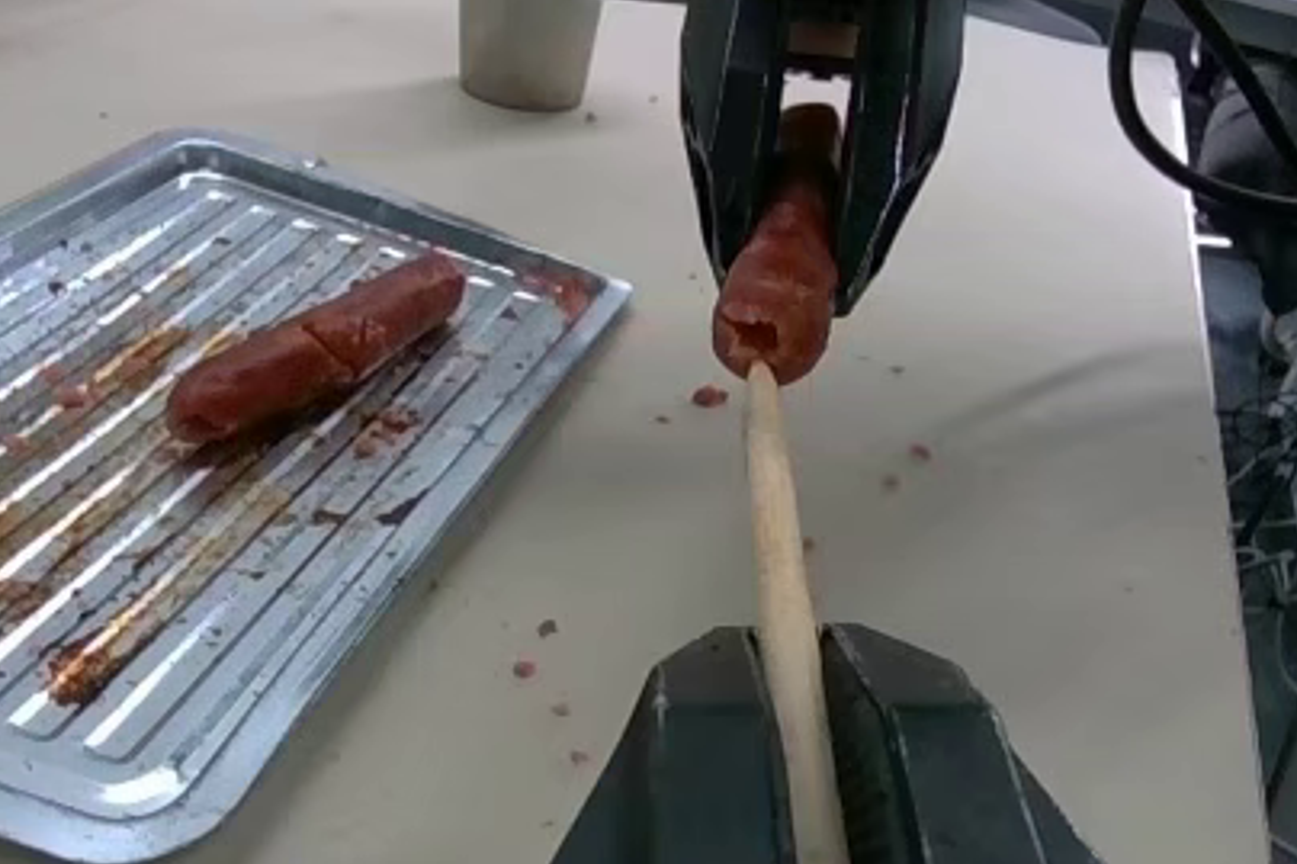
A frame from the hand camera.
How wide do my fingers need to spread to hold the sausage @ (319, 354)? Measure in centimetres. 1.9
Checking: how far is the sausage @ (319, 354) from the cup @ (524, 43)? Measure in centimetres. 24.4
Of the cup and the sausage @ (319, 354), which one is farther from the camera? cup
